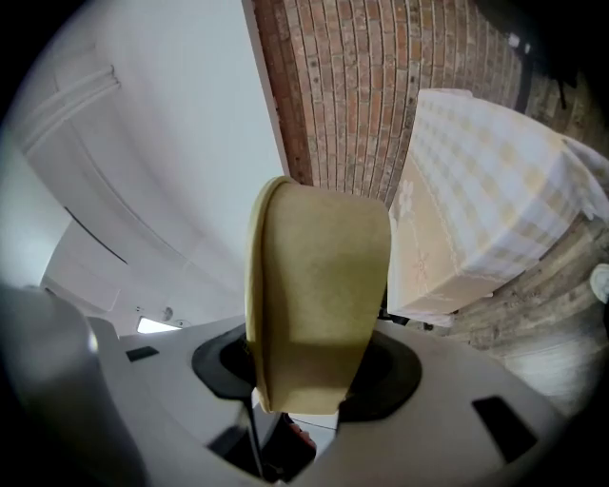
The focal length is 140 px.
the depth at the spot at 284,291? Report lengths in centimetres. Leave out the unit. 6.7
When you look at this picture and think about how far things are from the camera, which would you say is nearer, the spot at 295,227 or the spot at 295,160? spot at 295,227
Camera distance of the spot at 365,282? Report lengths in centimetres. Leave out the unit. 6.3
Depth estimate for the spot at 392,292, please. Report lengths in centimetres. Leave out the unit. 62.1
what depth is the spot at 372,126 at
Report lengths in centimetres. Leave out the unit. 61.0
